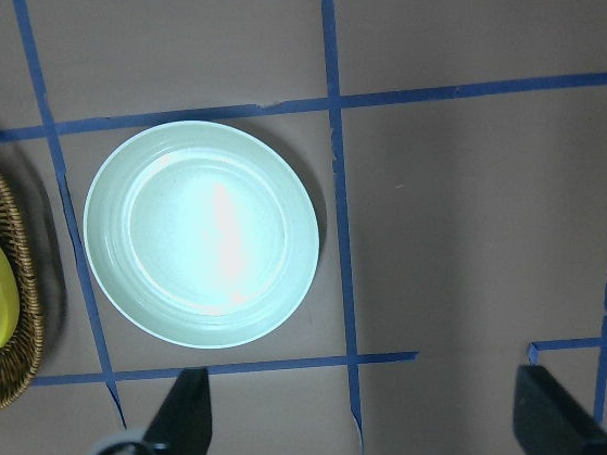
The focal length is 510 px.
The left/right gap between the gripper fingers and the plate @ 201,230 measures 13cm to the left.
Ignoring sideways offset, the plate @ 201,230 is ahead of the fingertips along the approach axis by 29cm.
